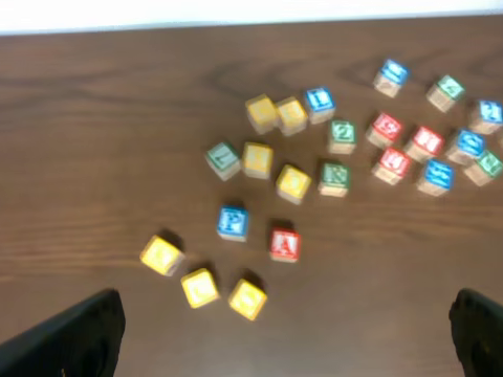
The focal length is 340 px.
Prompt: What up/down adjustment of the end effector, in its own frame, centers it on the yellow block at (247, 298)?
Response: 19.5 centimetres down

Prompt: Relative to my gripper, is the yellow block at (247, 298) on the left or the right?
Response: left

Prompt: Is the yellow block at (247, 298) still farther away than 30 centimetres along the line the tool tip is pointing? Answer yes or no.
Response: no

